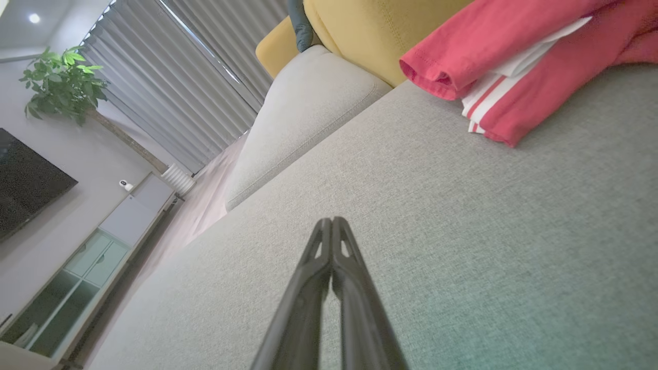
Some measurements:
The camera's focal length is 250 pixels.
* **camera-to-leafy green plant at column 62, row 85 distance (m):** 2.45
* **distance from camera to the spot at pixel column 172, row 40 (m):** 3.08
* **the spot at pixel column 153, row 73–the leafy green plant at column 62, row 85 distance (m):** 1.04
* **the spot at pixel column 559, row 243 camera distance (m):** 0.13
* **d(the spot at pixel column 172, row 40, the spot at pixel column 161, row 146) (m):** 1.49
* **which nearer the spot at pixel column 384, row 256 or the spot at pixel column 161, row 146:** spot at pixel column 384, row 256
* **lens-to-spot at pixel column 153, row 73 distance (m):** 3.25
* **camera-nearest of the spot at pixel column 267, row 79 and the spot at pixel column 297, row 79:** spot at pixel column 297, row 79
